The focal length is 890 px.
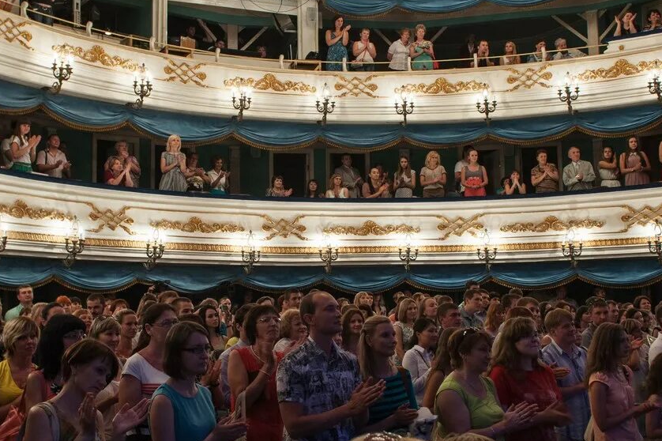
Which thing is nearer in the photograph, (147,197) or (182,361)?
(182,361)

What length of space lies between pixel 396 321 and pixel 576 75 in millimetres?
10327

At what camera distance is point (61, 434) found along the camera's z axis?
3.36m

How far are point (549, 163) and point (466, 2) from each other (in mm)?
3976

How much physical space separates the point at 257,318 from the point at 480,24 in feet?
57.4

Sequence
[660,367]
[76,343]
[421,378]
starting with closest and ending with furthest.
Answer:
[76,343], [660,367], [421,378]

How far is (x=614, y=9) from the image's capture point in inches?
786

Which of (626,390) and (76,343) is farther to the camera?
(626,390)

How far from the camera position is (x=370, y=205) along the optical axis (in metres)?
17.8

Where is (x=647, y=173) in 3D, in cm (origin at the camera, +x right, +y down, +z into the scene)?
(598, -89, 1694)

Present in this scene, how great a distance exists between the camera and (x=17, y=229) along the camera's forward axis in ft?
46.1

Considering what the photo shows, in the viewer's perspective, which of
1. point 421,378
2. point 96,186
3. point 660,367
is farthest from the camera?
point 96,186

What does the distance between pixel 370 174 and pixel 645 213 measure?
18.0 ft

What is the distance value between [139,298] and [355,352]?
496 inches

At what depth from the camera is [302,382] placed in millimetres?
3979

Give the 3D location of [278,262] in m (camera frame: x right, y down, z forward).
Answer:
(-1.01, 0.81, 17.12)

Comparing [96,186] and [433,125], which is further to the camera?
[433,125]

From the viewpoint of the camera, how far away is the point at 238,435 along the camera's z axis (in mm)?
3763

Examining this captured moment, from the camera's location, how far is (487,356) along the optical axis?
4.49 m

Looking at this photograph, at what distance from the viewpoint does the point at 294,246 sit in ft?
56.8

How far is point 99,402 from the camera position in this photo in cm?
473

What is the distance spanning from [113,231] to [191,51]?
4.25 m

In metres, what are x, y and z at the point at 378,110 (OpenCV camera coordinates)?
(0.97, -2.29, 18.54)
